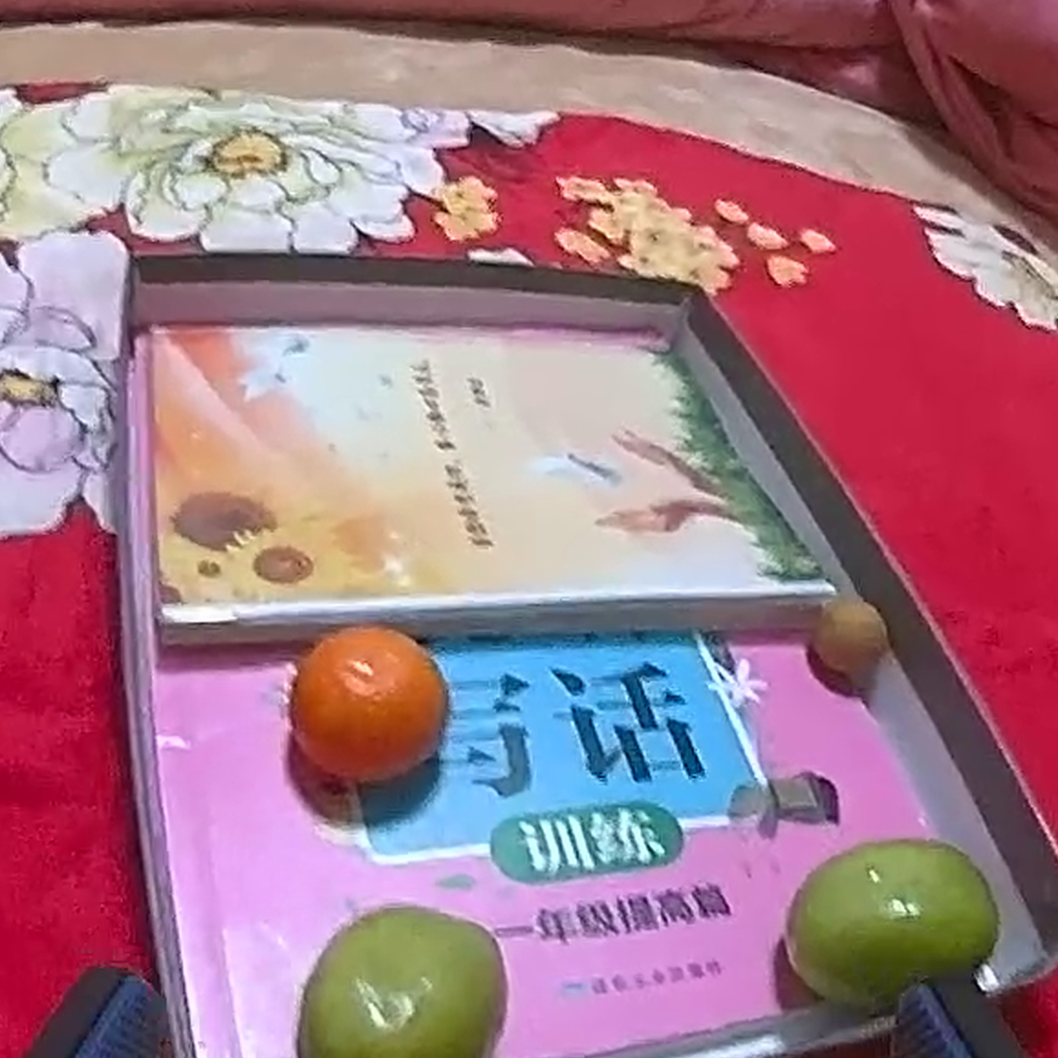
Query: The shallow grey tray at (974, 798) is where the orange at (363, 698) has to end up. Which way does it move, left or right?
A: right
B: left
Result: A
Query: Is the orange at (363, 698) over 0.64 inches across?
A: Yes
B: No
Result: A
